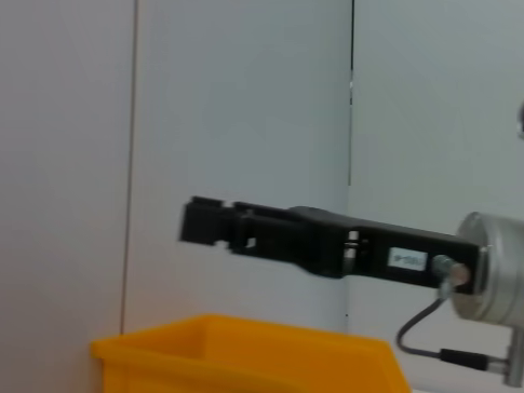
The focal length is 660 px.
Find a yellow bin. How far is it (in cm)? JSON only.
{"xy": [236, 357], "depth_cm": 57.6}
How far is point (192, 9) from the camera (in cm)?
60.5
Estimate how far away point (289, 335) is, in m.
0.56
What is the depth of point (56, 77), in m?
0.47
